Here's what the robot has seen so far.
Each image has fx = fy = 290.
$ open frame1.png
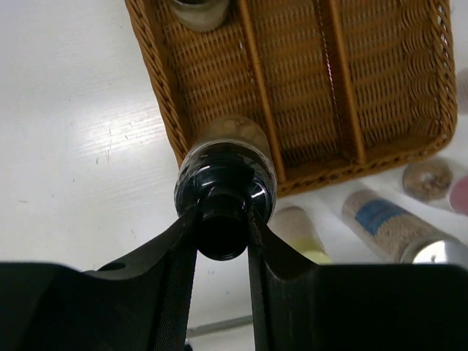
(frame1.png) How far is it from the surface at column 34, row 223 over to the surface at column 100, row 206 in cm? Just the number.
9.4
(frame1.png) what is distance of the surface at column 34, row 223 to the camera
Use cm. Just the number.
38.0
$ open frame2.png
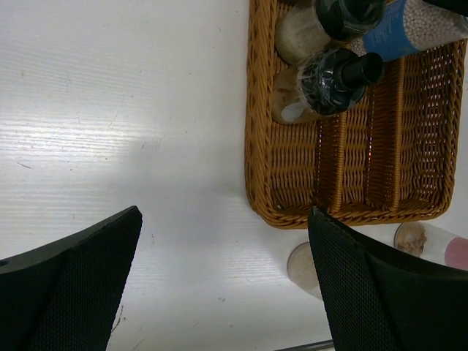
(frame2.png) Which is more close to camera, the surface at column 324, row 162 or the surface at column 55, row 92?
surface at column 55, row 92
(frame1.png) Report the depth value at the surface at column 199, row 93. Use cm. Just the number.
33.6
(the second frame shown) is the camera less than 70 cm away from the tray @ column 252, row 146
Yes
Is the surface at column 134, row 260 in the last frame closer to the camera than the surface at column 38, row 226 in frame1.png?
Yes
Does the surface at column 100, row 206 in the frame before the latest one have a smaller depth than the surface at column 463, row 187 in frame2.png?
Yes
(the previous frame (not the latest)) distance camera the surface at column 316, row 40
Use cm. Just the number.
32.4
